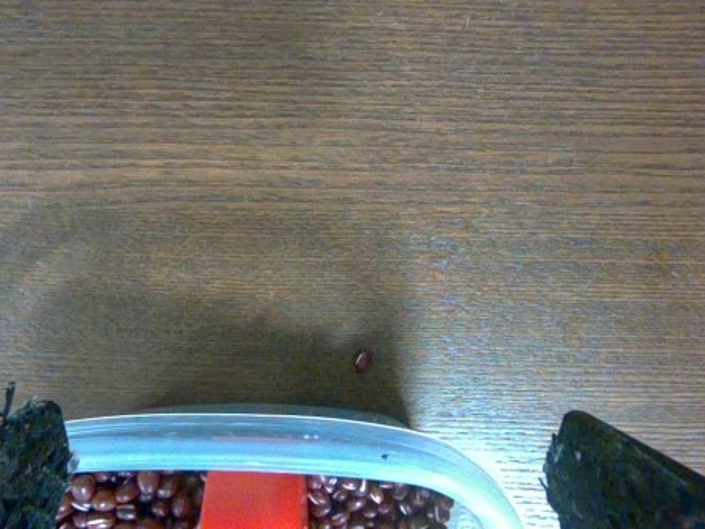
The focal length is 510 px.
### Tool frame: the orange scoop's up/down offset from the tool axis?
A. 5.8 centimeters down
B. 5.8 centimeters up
A. 5.8 centimeters down

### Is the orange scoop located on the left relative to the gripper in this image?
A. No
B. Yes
B. Yes

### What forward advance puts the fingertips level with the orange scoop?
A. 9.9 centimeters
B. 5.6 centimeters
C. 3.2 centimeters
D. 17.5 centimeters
C. 3.2 centimeters

